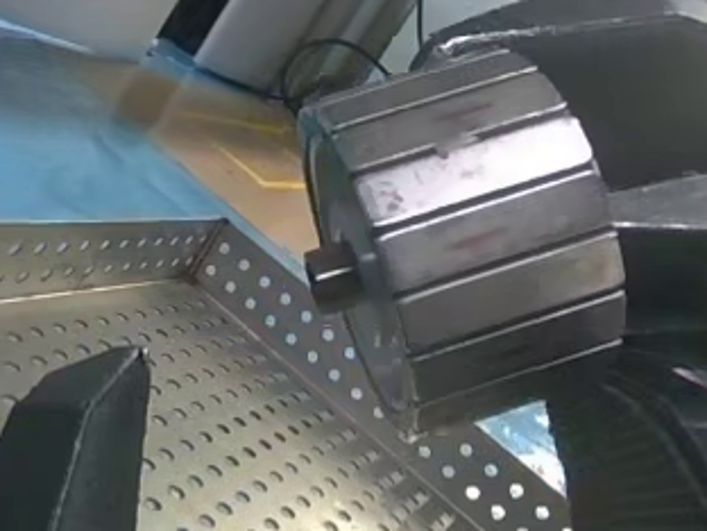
**Question:** Would the left arm have the shorter reach to the metal roller, if arms stood at the photo's left and right edges?
**Answer:** No.

**Question:** If a printed copy of the photo were rotated by 180 degrees twice, where would the metal roller be, right or left?
**Answer:** Right.

